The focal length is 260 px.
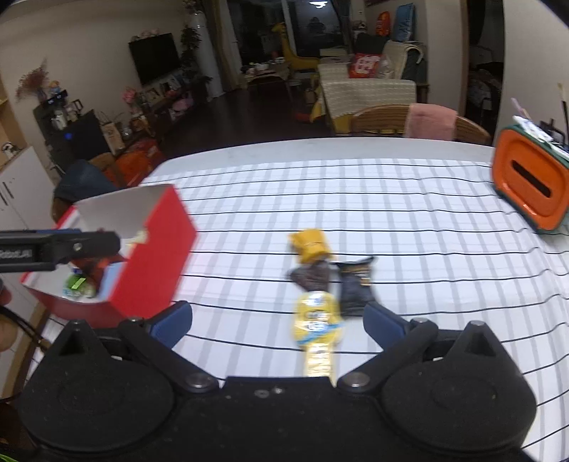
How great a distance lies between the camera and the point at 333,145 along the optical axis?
1.913ft

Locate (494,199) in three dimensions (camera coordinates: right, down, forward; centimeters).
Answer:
(40.2, -7.9, 36.8)

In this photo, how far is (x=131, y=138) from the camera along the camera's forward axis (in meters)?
2.374

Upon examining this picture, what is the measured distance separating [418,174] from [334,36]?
463.0 centimetres

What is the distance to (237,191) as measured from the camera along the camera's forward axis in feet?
1.675

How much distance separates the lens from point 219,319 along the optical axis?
319 millimetres

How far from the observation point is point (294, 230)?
408 millimetres

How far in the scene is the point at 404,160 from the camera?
49.5 centimetres

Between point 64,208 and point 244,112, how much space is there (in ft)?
9.321

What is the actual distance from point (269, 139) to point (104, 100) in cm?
196.4

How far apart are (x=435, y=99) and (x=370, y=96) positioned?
569 millimetres

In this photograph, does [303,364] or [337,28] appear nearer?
[303,364]

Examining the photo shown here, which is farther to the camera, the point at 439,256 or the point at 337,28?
the point at 337,28

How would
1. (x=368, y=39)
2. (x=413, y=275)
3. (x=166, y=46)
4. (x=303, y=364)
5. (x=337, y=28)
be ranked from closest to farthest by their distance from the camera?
(x=303, y=364) → (x=413, y=275) → (x=368, y=39) → (x=166, y=46) → (x=337, y=28)

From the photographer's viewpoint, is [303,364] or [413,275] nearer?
[303,364]

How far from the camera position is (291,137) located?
228.1 cm

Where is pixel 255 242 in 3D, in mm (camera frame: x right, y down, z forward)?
(-37, 1, 404)

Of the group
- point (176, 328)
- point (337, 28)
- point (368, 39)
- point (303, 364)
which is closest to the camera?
point (176, 328)

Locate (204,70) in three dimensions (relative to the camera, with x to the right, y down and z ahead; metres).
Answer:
(-1.307, -3.018, 3.798)

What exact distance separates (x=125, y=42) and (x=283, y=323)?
148.92 inches

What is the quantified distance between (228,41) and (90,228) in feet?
15.823

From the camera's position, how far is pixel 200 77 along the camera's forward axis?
375.2cm

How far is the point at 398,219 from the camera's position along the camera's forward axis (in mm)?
386
